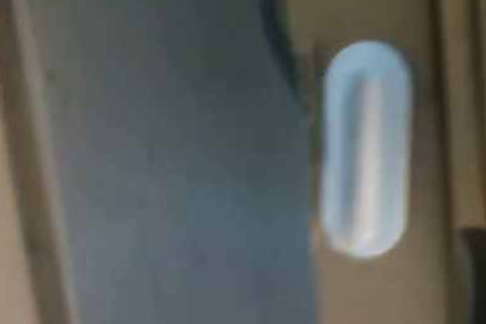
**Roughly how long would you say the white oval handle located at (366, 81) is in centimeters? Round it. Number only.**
4

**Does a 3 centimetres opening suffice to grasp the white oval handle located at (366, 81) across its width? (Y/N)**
Y

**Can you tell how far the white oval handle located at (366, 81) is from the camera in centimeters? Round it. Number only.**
13

